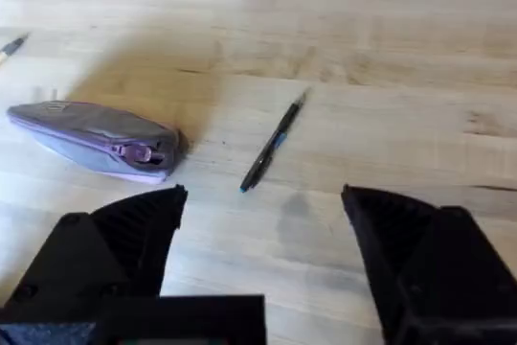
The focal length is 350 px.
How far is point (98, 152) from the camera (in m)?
0.403
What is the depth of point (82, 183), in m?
0.509
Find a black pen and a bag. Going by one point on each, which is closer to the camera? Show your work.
Black pen: at (274, 143), depth ≈ 44.7 cm
Bag: at (94, 140), depth ≈ 40.2 cm
Compare the depths: 40.2 < 44.7
Answer: bag
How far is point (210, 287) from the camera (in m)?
0.451
